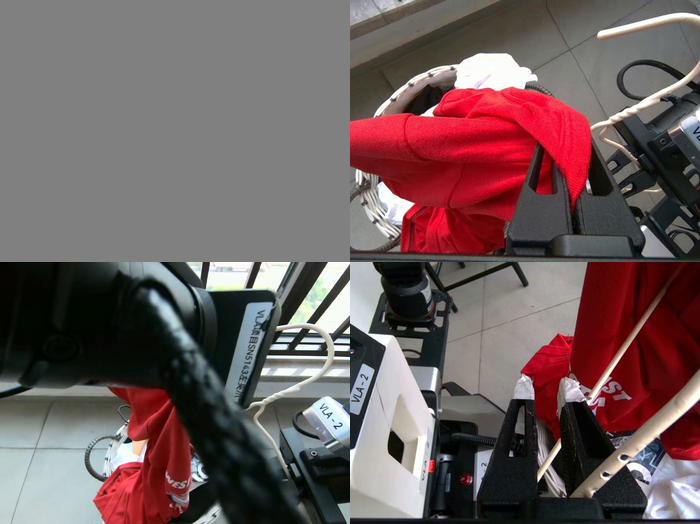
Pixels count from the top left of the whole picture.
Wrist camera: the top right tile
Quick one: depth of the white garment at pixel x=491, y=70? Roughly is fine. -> Approximately 19 inches.
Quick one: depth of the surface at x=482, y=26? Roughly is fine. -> Approximately 33 inches.
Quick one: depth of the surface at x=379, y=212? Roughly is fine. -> Approximately 18 inches.
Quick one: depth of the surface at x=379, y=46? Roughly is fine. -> Approximately 26 inches.
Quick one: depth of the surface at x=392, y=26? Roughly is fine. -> Approximately 23 inches.
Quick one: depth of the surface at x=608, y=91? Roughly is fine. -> Approximately 39 inches.
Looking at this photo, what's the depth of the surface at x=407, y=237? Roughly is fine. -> Approximately 18 inches.
